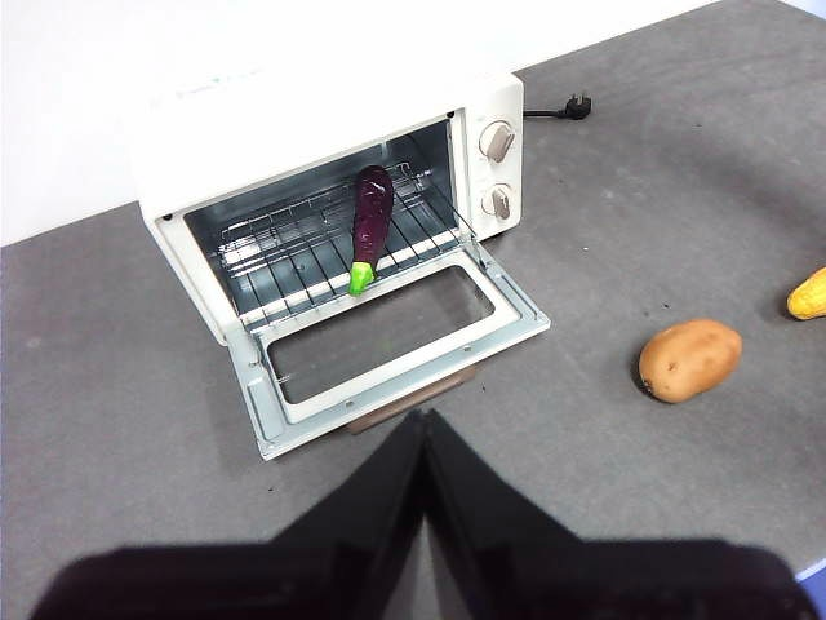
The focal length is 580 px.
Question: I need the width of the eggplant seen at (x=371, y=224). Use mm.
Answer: Somewhere near 35mm.

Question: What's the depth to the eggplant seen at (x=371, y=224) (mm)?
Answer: I'd estimate 578mm.

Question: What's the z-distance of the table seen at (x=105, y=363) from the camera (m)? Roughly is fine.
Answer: It's roughly 0.66m from the lens.

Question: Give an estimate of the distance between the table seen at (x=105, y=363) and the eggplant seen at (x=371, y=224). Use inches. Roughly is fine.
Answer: The distance is about 14in.

